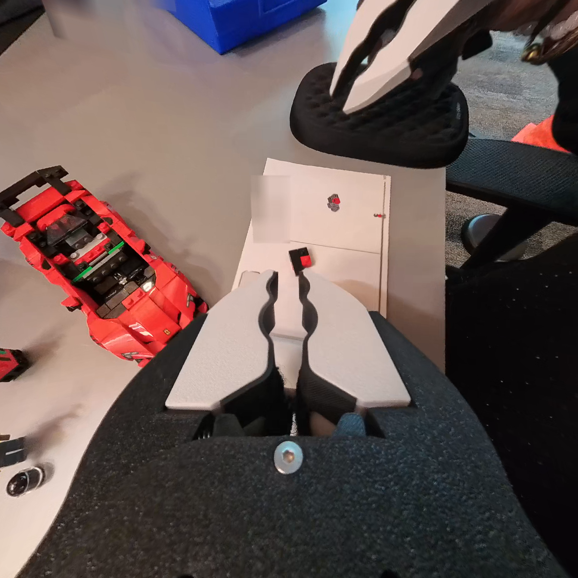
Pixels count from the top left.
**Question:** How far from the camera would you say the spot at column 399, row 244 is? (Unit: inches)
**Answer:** The depth is 8.5 in.

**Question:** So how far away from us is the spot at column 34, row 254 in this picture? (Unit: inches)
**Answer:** Somewhere near 7.1 in.

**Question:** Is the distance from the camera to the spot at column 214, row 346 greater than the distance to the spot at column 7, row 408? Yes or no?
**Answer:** no

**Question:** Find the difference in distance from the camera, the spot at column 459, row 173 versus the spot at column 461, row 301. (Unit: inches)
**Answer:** Roughly 2.6 in farther from the camera.

